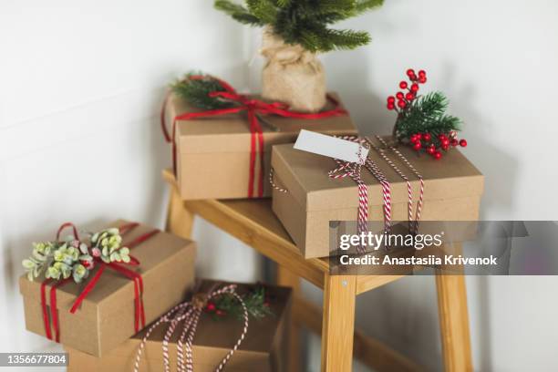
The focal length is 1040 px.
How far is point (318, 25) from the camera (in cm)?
133.1
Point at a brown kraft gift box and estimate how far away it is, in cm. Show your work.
Location: (343, 193)
Opposite edges: (273, 199), (483, 184)
Apparent size = sqrt((483 - 273)**2 + (199 - 184)**2) = 211 px
Real size ~ 24.5 cm
Distance = focal length * real size / apparent size = 1040 * 24.5 / 211 = 120.8 cm
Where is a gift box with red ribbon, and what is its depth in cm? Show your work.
Location: (236, 140)
Opposite edges: (172, 155), (347, 115)
Apparent size = sqrt((347 - 172)**2 + (155 - 115)**2) = 180 px
Real size ~ 22.9 cm
Distance = focal length * real size / apparent size = 1040 * 22.9 / 180 = 132.3 cm
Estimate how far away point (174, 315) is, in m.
1.361
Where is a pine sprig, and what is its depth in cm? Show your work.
Location: (424, 118)
Opposite edges: (399, 82), (446, 150)
Apparent size = sqrt((446 - 399)**2 + (150 - 82)**2) = 83 px
Real size ~ 10.2 cm
Distance = focal length * real size / apparent size = 1040 * 10.2 / 83 = 127.8 cm
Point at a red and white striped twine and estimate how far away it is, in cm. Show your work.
Location: (364, 188)
Opposite edges: (346, 136), (387, 233)
Apparent size = sqrt((387 - 346)**2 + (233 - 136)**2) = 105 px
Real size ~ 12.2 cm
Distance = focal length * real size / apparent size = 1040 * 12.2 / 105 = 120.8 cm
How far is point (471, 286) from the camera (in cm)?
141.7
